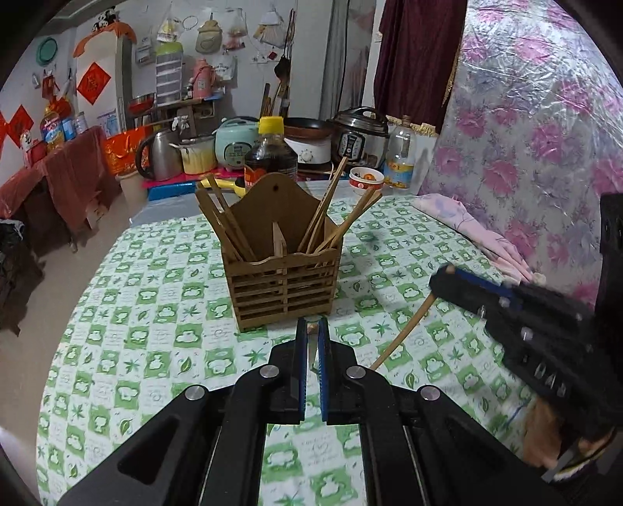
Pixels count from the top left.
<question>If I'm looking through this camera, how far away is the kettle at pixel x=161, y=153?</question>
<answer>It's 75.6 cm away.</answer>
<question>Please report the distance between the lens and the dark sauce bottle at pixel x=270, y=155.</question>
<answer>About 27.4 cm from the camera.</answer>
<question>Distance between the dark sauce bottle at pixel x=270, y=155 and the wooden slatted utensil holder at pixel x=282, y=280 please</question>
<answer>My estimate is 15.6 cm.</answer>
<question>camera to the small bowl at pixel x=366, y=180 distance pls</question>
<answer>Looks like 75.9 cm.</answer>
